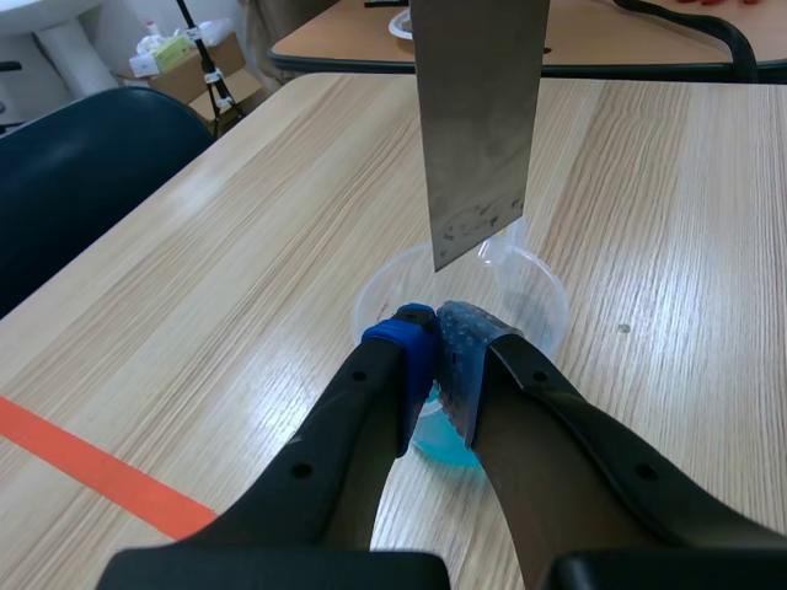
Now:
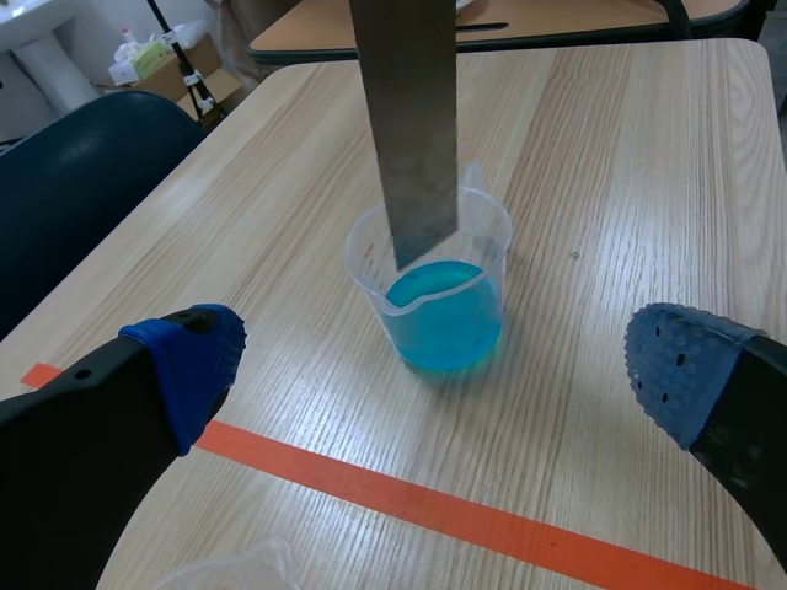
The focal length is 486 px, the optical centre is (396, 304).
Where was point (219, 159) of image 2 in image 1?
[224, 169]
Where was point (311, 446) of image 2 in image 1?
hidden
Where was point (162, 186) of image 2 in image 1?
[160, 193]
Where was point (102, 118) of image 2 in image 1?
[102, 114]
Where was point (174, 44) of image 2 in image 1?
[197, 41]
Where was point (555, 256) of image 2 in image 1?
[600, 326]
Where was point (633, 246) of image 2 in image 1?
[696, 324]
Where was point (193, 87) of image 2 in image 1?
[213, 86]
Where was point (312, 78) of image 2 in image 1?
[335, 88]
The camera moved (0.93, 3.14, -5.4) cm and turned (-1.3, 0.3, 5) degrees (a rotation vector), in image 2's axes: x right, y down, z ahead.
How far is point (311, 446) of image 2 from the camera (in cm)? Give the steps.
In image 1: hidden, so can't triangulate
Depth ≈ 29.7 cm
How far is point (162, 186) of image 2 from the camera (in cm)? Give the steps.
In image 1: (160, 193)
Lens distortion: small
Without the rotation = (160, 193) rotated by (1.3, -0.3, -5) degrees = (146, 202)
Disparity in x = 146 − 162 = -16 px
Pixels from centre = 146 − 396 = -250 px
Depth = (focal length × move right − pixels from centre × move ahead) ÷ disparity = (486 × 0.93 − (-250) × (-5.4)) ÷ (-16) = (451.98 − 1350) ÷ (-16) = -898.02 ÷ (-16) = 56.1 cm
